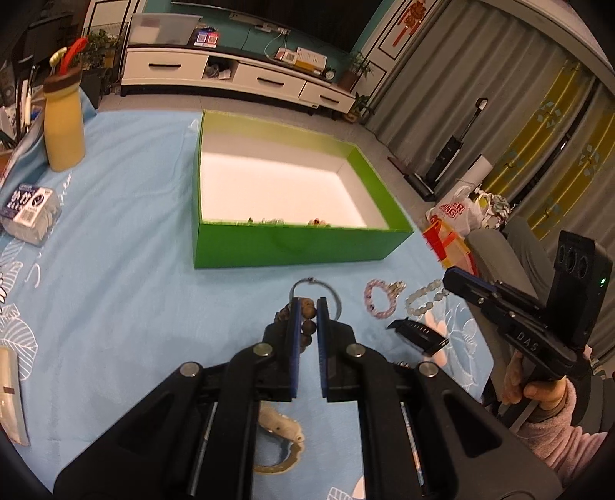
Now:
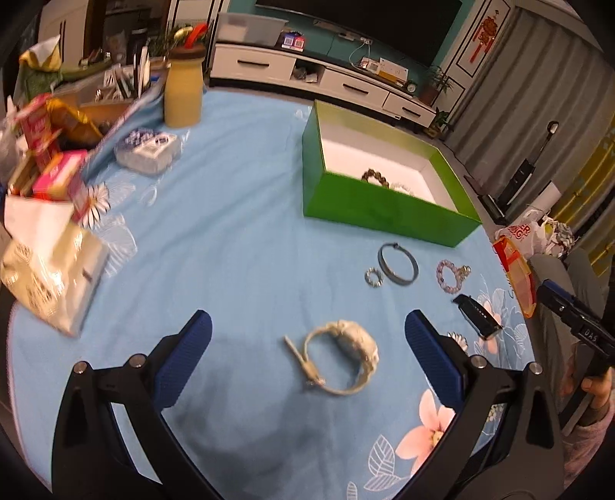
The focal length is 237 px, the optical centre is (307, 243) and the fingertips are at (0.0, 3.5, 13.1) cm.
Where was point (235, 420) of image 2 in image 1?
out of view
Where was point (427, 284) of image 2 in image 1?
[354, 316]
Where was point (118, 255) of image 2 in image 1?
[25, 354]
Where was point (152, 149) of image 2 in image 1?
[29, 215]
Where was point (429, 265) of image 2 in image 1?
[355, 292]
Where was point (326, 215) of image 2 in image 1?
[221, 263]
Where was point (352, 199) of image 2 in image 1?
[248, 239]
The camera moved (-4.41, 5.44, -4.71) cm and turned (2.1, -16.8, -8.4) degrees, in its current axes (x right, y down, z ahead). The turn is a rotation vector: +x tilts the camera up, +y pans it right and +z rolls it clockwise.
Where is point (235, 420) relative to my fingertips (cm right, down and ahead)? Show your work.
Same point in image 1: out of view, so can't triangulate
Depth by eye ≈ 13.9 cm
Right of the camera ≈ -5.6 cm
Down from the camera ≈ 13.7 cm
Offset = (right, down, depth) - fingertips = (-5.6, 13.7, 13.9) - (0.0, 3.5, 13.1) = (-5.6, 10.2, 0.8) cm
Would the fingertips close on that exact spot? no
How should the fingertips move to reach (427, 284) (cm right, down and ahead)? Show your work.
Same point in image 1: (354, 316)
Lens distortion: large, but it mostly cancels out here
Corrected for the turn = (354, 316) rotated by (-2.1, 16.8, 8.4) degrees = (420, 346)
Parallax in y = 346 - 284 = 62 px
Pixels from centre = 346 - 243 = 103 px
Depth = (focal length * move down - pixels from centre * move ahead) / parallax = (237 * 5.44 - 103 * (-4.71)) / 62 = (1289.28 - (-485.13)) / 62 = 1774.41 / 62 = 28.6 cm
Right of the camera ≈ 16.1 cm
Down from the camera ≈ 5.4 cm
Offset = (right, down, depth) - fingertips = (16.1, 5.4, 28.6) - (0.0, 3.5, 13.1) = (16.1, 1.9, 15.5) cm
Would the fingertips close on that exact spot? no
